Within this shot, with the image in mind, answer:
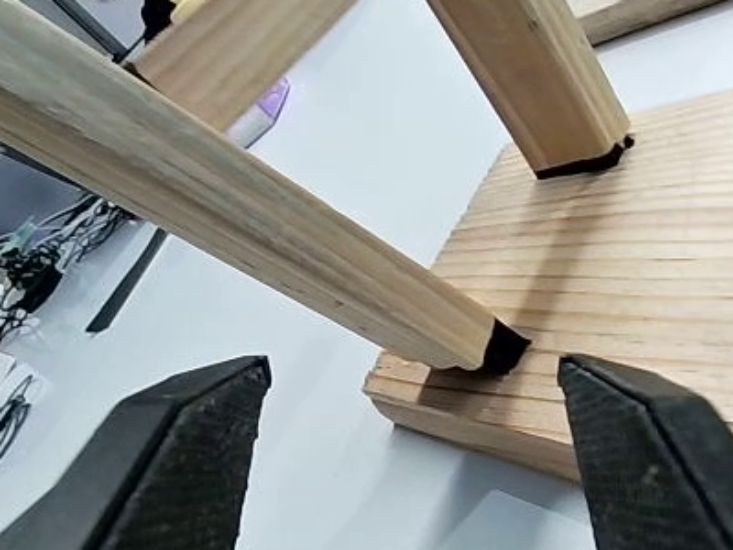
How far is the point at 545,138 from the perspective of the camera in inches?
8.19

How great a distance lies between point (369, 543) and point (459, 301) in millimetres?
98

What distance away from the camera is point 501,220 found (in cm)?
22.1

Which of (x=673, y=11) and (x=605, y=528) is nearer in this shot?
(x=605, y=528)

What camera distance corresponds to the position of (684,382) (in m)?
0.127

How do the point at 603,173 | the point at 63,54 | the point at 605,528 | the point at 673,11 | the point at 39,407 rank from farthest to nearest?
1. the point at 39,407
2. the point at 673,11
3. the point at 603,173
4. the point at 63,54
5. the point at 605,528

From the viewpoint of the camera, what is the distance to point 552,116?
200mm

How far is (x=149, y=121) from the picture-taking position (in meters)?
0.121

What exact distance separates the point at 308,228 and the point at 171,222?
3.2 cm

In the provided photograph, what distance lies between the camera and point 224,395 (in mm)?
83

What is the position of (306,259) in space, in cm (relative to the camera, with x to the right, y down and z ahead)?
(-1.4, -0.4, 13.6)

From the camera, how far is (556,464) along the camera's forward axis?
0.152 meters

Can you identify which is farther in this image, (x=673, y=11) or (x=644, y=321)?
(x=673, y=11)

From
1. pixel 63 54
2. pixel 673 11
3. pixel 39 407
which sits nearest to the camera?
pixel 63 54

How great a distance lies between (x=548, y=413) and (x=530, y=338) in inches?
1.14

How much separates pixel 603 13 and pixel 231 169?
247 millimetres

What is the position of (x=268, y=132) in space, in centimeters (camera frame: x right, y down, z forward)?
(-11.7, -16.9, 69.6)

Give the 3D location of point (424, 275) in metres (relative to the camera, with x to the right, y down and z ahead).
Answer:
(0.016, 0.000, 0.149)

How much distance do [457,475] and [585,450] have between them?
0.108 meters

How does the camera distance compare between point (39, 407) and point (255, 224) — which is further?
point (39, 407)

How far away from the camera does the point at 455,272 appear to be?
21.9 cm

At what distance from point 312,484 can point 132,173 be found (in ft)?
0.512

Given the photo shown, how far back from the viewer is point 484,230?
0.224 meters
